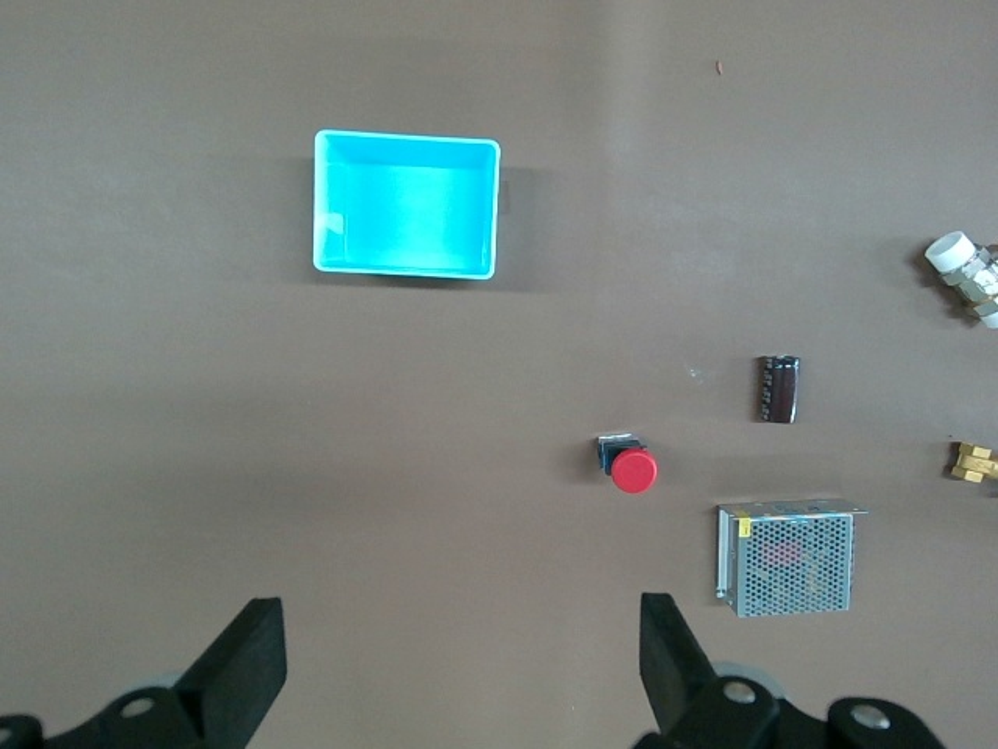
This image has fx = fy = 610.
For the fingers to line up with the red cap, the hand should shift 0.12 m to the right.
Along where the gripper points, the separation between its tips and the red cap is 0.34 m.
